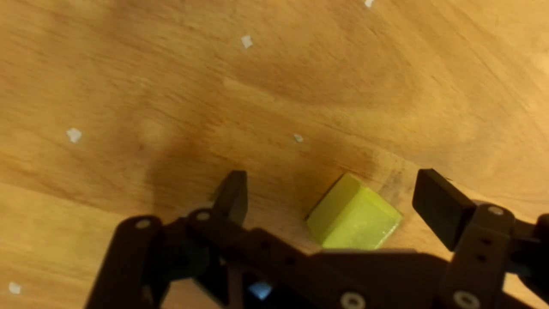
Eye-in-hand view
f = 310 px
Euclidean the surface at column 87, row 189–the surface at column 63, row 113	35 mm
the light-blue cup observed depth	not in frame
